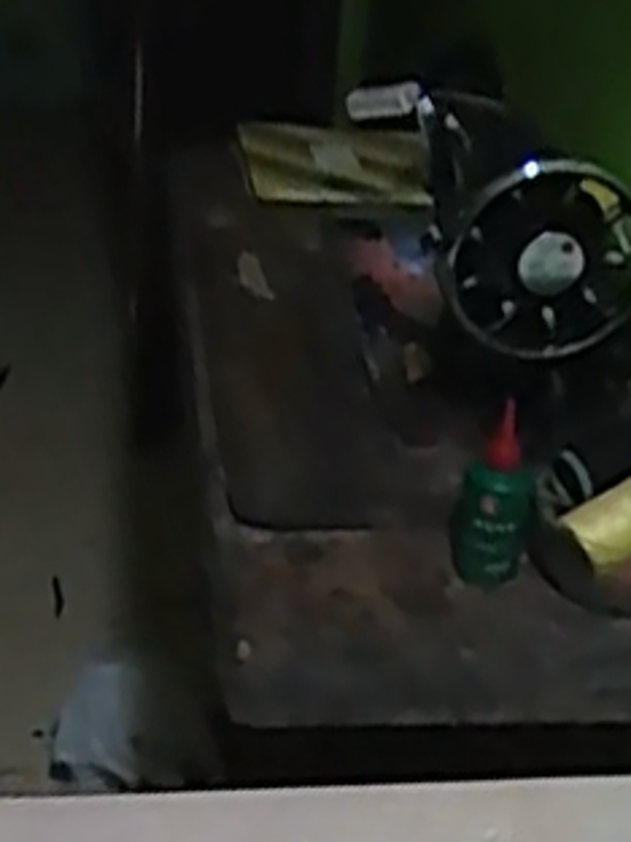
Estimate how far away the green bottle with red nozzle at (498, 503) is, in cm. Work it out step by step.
Edge pixels: (512, 398), (477, 585)
True size ≈ 11.7 cm
Size in the image = √((512 - 477)² + (585 - 398)²) = 190 px
Focal length ≈ 1600 px
Depth = focal length × true size / size in the image = 1600 × 11.7 / 190 = 98.5 cm
